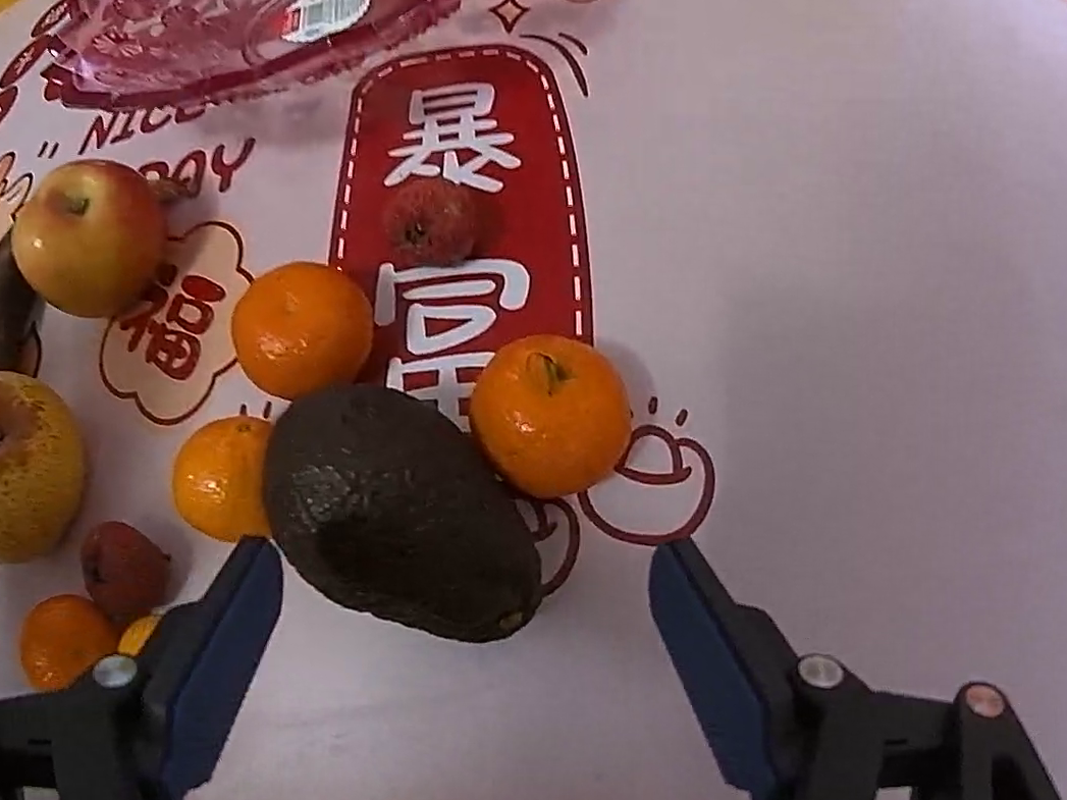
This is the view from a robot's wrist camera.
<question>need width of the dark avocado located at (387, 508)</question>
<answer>~7.2 cm</answer>
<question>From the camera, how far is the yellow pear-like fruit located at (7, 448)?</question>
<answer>~17.0 cm</answer>
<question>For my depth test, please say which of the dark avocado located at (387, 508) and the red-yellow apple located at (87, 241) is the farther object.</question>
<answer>the red-yellow apple</answer>
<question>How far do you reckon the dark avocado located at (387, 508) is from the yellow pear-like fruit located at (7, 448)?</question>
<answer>~14.2 cm</answer>
